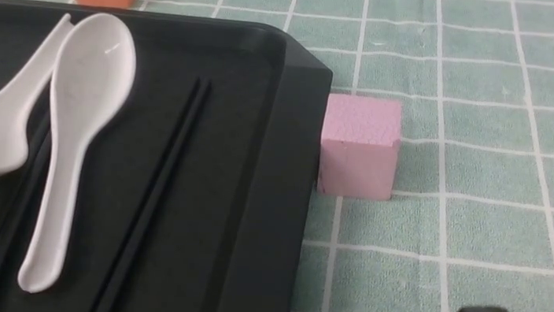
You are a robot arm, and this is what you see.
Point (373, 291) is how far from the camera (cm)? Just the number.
29.7
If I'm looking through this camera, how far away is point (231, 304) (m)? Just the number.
0.254
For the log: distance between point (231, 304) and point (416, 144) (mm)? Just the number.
159
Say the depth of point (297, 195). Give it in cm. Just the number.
29.7
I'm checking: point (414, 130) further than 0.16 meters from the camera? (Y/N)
Y.
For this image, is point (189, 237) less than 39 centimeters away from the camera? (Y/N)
Y.
